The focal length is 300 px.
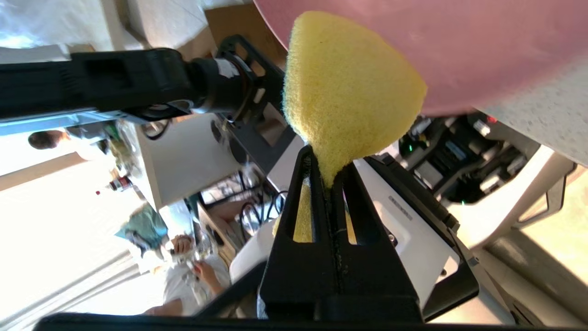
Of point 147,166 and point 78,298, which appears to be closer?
point 147,166

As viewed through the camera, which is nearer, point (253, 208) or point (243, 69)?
point (243, 69)

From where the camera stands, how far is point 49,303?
10.690ft

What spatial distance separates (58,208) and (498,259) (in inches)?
147.57

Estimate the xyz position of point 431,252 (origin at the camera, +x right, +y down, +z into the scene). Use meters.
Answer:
(0.166, 0.103, 0.360)

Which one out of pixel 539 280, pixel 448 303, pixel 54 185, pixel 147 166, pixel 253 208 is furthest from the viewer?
pixel 54 185

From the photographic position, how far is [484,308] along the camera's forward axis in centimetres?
35.3

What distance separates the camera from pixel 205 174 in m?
1.822

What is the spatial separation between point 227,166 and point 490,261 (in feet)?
4.903

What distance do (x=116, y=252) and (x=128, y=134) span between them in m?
2.993

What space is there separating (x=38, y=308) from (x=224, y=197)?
286.6 cm

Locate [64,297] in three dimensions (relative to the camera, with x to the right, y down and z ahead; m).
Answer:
(-2.610, 1.462, 3.319)

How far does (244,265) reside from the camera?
0.762 ft

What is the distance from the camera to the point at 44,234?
303.1 cm

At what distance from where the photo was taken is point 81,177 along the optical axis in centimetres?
306.7

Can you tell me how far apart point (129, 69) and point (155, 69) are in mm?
31

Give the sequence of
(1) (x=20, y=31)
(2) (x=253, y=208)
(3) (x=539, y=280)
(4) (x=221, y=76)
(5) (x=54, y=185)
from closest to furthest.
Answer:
(4) (x=221, y=76)
(1) (x=20, y=31)
(3) (x=539, y=280)
(2) (x=253, y=208)
(5) (x=54, y=185)

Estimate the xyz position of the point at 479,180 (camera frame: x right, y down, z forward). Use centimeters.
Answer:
(62.5, 4.5, 99.6)

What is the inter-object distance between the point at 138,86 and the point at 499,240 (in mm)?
1329

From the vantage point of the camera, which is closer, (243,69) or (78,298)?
(243,69)

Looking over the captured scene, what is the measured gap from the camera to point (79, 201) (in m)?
3.135

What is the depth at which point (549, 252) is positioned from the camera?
3.439 feet

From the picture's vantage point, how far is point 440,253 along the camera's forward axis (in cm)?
36.5
